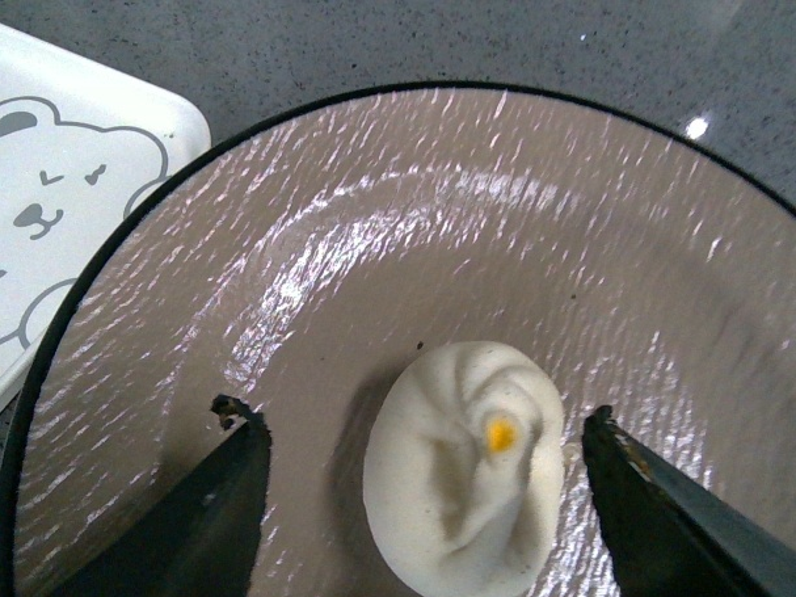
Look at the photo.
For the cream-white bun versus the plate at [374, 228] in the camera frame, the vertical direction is down.
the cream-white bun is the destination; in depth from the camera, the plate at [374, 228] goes closer
